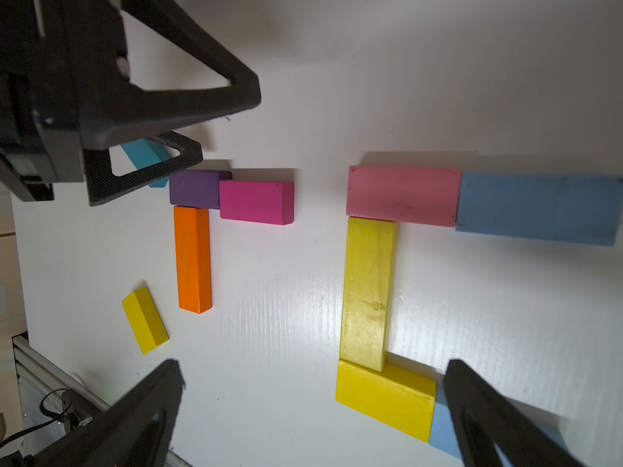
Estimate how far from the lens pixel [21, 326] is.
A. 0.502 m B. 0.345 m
A. 0.502 m
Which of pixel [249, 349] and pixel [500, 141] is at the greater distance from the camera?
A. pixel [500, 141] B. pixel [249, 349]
B. pixel [249, 349]
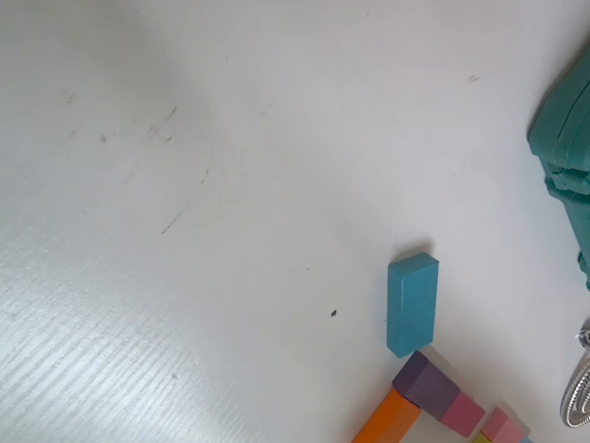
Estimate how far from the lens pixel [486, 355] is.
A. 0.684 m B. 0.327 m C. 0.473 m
B. 0.327 m
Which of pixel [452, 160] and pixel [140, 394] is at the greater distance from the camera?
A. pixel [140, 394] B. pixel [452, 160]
B. pixel [452, 160]
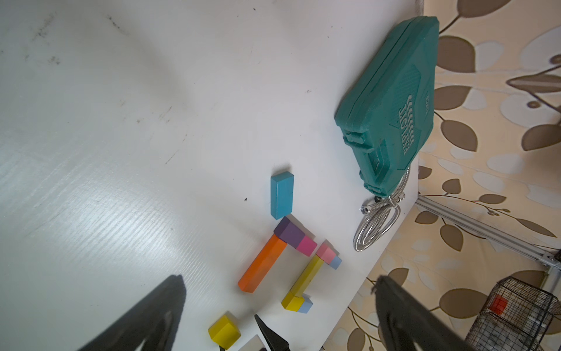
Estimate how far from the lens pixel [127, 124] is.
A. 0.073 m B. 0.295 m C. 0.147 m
C. 0.147 m
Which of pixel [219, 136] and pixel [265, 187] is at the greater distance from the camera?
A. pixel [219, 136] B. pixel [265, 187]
B. pixel [265, 187]
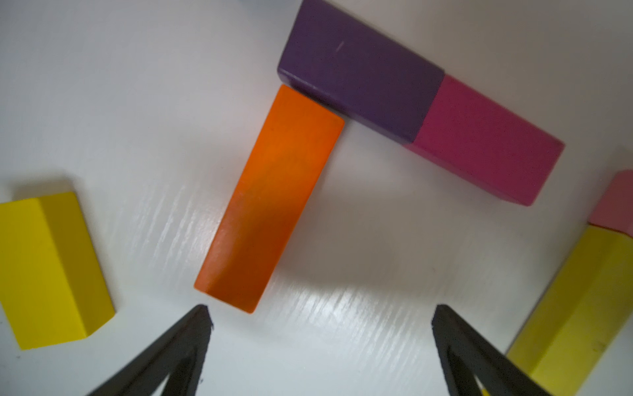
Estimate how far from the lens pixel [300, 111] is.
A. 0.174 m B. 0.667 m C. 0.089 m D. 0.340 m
C. 0.089 m
